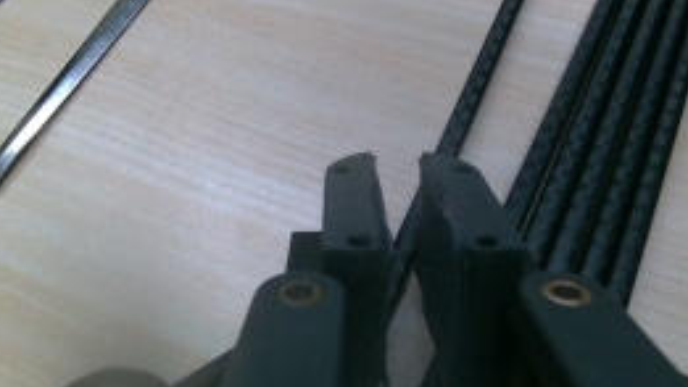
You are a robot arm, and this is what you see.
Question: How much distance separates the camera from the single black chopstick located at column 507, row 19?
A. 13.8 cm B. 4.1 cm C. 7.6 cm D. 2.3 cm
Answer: A.

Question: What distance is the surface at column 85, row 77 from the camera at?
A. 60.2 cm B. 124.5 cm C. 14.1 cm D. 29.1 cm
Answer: C.

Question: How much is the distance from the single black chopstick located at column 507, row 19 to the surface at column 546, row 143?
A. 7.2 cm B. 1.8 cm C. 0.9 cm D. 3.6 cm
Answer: D.

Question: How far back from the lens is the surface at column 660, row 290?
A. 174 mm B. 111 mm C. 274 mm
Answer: B.

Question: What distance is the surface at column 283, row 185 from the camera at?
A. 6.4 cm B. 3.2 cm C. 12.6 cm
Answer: C.

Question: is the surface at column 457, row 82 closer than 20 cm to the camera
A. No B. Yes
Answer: B.

